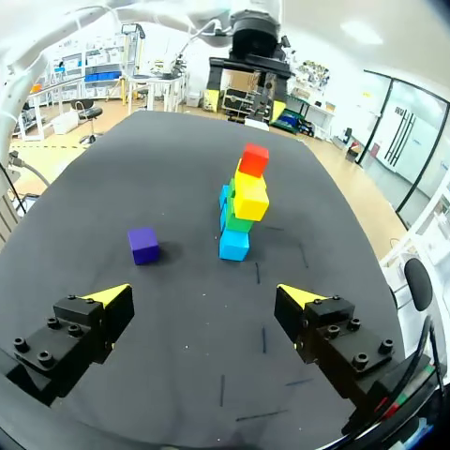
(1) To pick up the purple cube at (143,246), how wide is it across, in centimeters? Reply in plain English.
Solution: The real-world width of the purple cube at (143,246) is close to 3.1 cm.
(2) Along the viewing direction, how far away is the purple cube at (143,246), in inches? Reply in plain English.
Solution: The purple cube at (143,246) appears at a camera distance of 8.2 in.
